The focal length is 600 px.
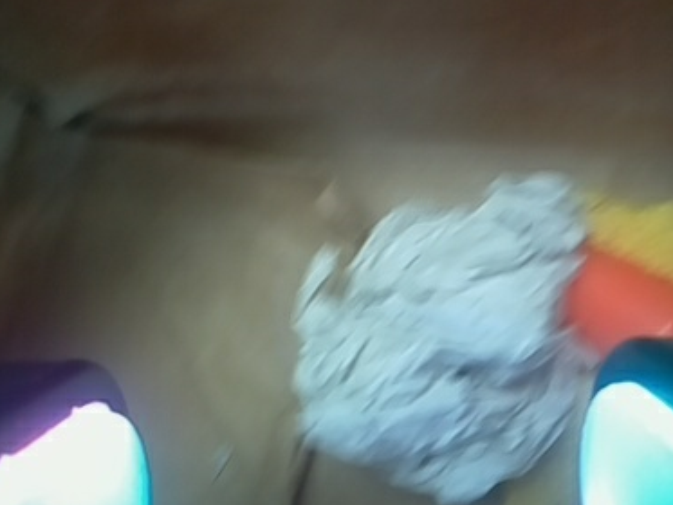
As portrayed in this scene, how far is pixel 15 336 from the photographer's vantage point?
0.557 ft

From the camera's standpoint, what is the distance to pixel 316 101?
15.6 cm

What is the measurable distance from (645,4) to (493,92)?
0.126 feet

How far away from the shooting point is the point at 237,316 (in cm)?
15.4

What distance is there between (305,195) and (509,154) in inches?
2.07

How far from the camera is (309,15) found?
0.134m

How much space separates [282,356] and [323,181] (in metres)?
0.045

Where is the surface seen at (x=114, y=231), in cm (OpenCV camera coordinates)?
(-6.3, -0.6, 16.8)

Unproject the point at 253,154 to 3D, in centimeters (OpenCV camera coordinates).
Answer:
(-2.3, -2.7, 16.1)

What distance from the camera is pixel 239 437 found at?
148 mm

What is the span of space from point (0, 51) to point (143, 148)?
0.046 m

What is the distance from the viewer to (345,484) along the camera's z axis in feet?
0.470

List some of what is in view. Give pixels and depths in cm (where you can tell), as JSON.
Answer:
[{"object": "white paper", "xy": [444, 334]}, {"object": "orange toy carrot", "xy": [645, 307]}, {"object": "yellow cloth", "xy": [663, 242], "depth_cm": 13.1}]

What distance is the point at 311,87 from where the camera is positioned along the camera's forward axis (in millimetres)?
153

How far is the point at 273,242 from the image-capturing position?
15.5 cm
